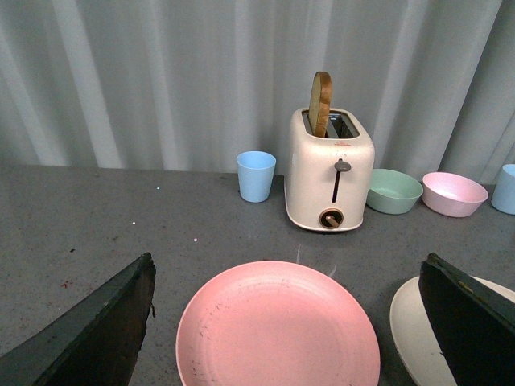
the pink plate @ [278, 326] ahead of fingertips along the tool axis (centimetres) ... 19
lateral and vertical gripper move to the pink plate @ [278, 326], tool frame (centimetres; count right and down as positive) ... 2, 27
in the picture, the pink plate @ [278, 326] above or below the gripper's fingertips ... below
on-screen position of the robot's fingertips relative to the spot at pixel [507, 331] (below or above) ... above
